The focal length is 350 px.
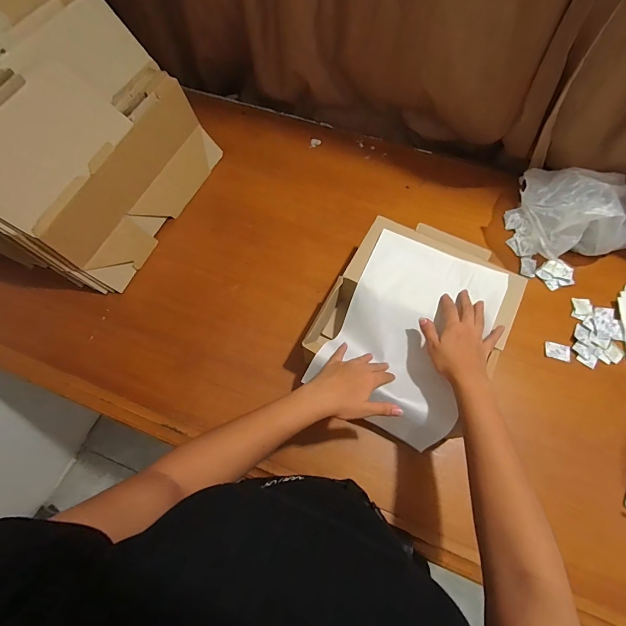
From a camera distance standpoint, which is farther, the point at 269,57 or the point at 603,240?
the point at 269,57

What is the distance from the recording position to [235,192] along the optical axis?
791 millimetres

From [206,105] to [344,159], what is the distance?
357 mm

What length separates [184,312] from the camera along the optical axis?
0.68m

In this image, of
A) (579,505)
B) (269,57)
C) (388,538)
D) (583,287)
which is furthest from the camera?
(269,57)

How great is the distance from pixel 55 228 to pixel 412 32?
70.7cm

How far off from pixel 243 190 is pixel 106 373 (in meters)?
0.48

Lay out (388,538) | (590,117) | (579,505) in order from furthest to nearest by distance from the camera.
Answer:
(590,117) → (579,505) → (388,538)

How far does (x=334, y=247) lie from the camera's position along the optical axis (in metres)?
0.73

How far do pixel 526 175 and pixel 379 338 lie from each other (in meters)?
0.45

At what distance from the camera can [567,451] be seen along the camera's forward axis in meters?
0.55

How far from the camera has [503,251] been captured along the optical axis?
0.70 metres

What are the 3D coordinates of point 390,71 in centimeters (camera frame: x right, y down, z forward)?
(16.1, -49.8, 71.3)

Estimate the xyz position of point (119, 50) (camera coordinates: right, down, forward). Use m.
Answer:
(-0.361, -0.490, 0.645)

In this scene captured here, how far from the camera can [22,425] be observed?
95.2 centimetres

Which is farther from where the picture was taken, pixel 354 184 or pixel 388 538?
pixel 354 184

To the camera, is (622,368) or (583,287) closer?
(622,368)

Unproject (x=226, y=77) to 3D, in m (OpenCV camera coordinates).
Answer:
(-0.235, -0.645, 0.944)

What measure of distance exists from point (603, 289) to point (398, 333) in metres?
0.44

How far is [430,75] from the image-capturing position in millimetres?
681

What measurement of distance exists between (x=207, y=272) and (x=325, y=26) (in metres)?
0.54

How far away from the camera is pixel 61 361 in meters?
0.65

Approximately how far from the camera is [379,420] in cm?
54.6
